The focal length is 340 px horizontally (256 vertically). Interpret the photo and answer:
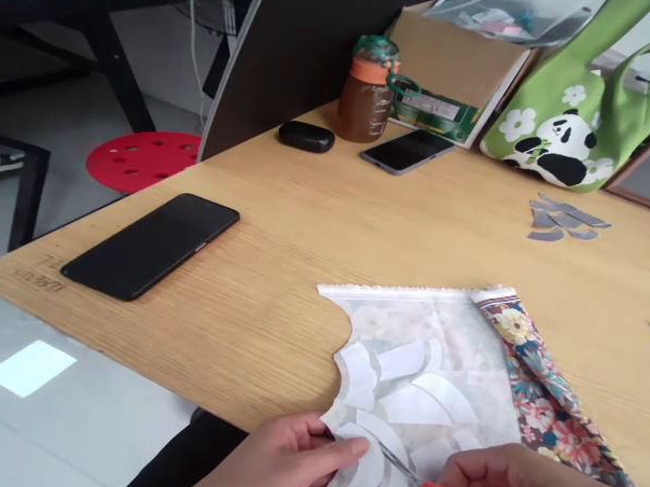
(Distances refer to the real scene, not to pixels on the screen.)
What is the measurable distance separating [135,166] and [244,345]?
81.1 cm

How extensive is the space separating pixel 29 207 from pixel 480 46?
1.241m

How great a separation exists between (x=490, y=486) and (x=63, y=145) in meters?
2.113

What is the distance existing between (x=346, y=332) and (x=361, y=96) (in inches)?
17.24

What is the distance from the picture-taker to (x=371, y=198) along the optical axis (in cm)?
46.0

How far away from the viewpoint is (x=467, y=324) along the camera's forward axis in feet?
1.069

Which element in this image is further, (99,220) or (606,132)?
(606,132)

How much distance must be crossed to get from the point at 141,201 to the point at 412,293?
1.099ft

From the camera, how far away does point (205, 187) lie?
1.450 feet

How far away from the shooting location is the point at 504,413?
259mm

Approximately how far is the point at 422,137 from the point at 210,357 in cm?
59.2

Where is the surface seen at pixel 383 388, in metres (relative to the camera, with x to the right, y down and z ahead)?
(0.050, 0.162, 0.262)

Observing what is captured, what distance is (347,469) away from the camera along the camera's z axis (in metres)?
0.207

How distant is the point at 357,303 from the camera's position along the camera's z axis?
13.22 inches

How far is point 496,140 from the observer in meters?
0.530

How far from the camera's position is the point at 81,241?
14.55 inches

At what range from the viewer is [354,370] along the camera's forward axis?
275 mm

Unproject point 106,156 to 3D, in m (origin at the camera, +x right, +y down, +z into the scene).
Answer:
(-0.521, -0.271, 0.915)

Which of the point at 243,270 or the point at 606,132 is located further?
the point at 606,132

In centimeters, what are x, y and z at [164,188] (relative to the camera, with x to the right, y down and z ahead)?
(-18.6, -8.3, 43.4)
